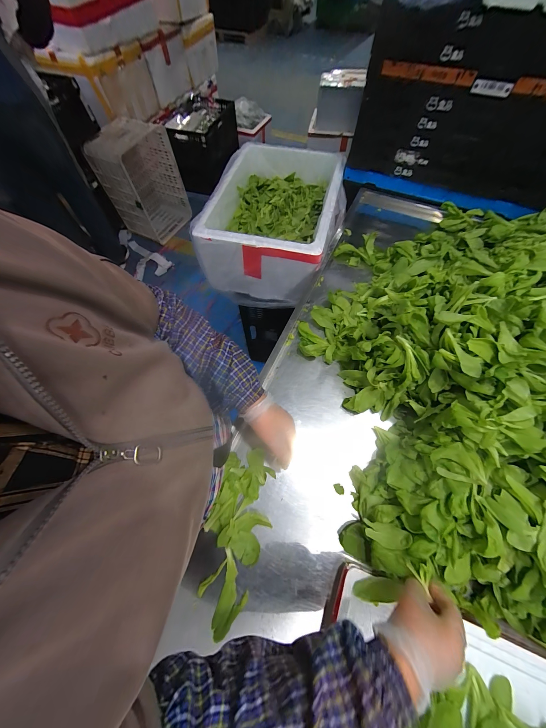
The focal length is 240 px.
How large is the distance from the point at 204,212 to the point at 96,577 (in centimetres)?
87.3

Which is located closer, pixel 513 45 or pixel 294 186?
pixel 513 45

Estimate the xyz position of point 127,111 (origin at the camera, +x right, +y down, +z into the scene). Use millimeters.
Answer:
(-1124, -1945, 1865)

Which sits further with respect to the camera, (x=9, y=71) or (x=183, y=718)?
(x=9, y=71)

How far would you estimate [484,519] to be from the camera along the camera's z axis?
35.2 cm

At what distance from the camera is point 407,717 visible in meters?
0.23

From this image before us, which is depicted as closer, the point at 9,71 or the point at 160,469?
the point at 160,469

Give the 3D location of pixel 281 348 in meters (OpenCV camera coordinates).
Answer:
(0.020, -0.038, 0.591)

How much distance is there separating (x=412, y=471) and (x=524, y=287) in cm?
39.6

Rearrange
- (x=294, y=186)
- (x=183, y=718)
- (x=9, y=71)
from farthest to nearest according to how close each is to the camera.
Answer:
(x=9, y=71), (x=294, y=186), (x=183, y=718)

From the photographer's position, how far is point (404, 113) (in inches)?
25.92

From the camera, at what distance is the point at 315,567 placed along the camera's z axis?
1.385 feet

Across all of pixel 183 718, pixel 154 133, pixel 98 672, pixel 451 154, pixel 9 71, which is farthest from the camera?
pixel 154 133

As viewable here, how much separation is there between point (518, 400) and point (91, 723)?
0.55 meters

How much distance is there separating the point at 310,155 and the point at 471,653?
4.342 ft

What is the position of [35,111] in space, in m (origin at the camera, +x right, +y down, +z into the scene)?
(-1.152, -1.227, 1.174)

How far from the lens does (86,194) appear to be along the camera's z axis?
1453 millimetres

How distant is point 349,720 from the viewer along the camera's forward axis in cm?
22.0

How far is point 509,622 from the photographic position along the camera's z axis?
1.237 feet

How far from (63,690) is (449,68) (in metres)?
1.12

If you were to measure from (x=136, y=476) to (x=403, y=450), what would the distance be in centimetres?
44.1

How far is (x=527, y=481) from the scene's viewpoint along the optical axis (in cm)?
36.7

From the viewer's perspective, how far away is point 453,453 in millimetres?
385
